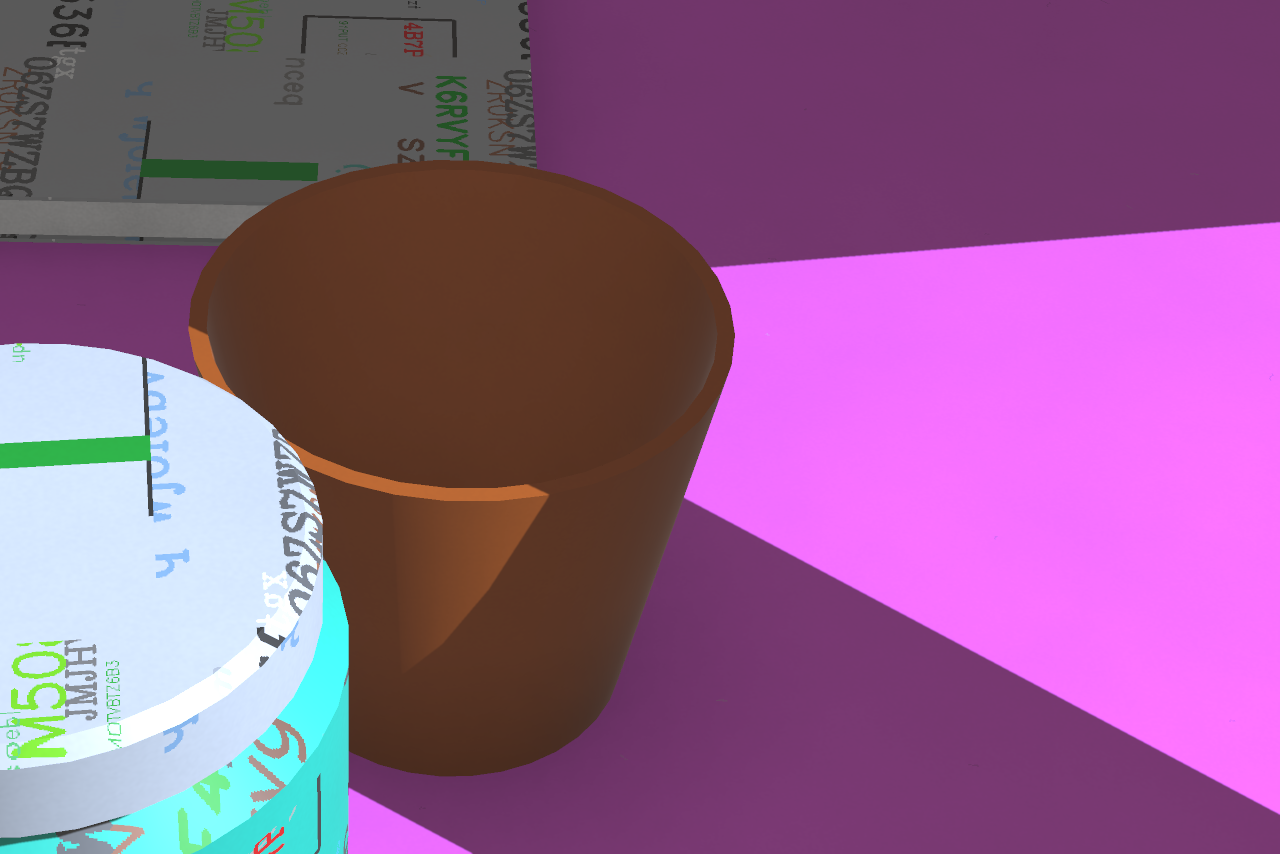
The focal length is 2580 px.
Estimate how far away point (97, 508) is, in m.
0.303
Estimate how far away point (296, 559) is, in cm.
29.9
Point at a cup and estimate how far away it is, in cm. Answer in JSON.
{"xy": [475, 389], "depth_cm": 49.0}
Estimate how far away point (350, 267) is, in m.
0.469
